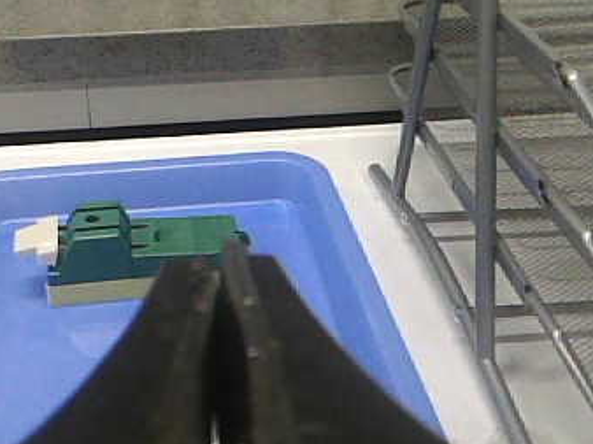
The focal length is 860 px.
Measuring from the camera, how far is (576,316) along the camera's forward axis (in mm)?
512

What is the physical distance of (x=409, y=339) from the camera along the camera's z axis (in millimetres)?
511

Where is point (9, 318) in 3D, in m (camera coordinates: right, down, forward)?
(-0.170, 0.057, 0.510)

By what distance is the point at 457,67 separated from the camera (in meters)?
0.501

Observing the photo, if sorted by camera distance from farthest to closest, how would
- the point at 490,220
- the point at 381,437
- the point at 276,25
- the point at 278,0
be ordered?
the point at 278,0, the point at 276,25, the point at 490,220, the point at 381,437

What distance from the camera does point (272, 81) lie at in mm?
704

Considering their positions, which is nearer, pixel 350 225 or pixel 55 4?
pixel 350 225

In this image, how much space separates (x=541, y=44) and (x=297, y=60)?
13.30 inches

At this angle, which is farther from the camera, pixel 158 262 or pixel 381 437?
pixel 158 262

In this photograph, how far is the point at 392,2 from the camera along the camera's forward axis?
0.718m

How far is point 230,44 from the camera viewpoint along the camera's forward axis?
26.63 inches

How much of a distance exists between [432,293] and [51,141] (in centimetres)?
34.7

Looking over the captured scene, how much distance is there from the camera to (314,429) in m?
0.075

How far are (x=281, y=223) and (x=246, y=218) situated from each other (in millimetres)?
26

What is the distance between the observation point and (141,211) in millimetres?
607

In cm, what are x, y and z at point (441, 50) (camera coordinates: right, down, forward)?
(8.8, -10.4, 52.4)

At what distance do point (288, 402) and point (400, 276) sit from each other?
48.6 cm

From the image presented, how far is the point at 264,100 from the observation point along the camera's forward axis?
0.716m

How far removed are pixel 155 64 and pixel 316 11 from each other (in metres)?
0.141

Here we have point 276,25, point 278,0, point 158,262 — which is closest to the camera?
point 158,262

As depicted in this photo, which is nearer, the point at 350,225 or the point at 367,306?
the point at 367,306

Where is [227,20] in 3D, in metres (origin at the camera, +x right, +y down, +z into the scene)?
(-0.055, -0.162, 0.680)
